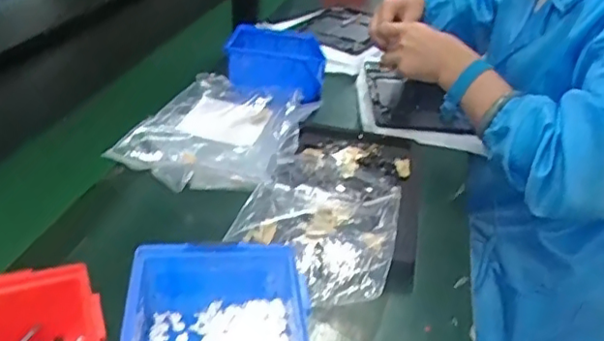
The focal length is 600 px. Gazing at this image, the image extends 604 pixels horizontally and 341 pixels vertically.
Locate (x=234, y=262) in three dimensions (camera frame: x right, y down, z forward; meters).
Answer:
(-0.053, 0.072, 0.469)

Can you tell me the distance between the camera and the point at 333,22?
1.158 metres

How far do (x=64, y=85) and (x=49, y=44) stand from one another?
0.095 m

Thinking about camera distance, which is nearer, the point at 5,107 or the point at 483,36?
the point at 483,36

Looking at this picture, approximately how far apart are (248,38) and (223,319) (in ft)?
1.724

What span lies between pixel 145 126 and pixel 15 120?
0.784 meters

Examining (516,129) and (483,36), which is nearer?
(516,129)

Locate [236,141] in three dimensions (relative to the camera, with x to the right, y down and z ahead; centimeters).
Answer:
(-8.3, -3.6, 75.5)

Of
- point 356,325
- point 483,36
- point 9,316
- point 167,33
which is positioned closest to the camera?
point 9,316

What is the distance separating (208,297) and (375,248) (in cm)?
16.3

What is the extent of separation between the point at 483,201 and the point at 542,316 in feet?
0.578

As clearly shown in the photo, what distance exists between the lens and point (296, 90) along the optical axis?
0.808 metres

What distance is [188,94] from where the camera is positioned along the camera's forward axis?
80.8 cm

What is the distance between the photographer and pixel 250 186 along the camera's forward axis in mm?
627

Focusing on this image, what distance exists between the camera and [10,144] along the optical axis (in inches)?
53.21

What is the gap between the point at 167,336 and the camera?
0.460 m

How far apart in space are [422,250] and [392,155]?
172mm

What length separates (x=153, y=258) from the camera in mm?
452

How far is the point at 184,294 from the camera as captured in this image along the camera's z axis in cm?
47.4

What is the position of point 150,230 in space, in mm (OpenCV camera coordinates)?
(-166, 65, 654)

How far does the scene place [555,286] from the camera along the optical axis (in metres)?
0.793

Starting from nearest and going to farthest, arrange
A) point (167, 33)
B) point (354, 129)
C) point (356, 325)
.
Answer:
point (356, 325) < point (354, 129) < point (167, 33)

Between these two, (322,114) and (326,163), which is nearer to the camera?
(326,163)
